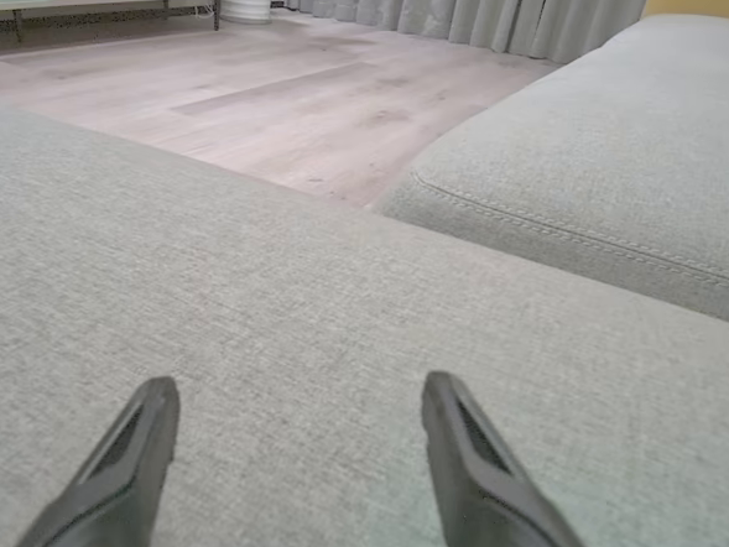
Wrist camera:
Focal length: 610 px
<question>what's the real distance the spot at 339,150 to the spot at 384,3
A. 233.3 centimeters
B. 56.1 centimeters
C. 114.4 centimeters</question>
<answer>A</answer>
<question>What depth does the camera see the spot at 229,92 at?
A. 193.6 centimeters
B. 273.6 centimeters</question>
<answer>A</answer>
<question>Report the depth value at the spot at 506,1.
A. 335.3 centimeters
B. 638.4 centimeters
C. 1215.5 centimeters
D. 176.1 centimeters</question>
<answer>A</answer>
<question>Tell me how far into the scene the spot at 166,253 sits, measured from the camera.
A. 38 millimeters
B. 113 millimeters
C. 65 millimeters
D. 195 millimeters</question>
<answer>D</answer>
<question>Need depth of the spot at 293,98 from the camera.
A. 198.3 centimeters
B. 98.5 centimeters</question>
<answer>A</answer>
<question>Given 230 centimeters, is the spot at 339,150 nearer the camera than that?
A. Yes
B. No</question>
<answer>A</answer>
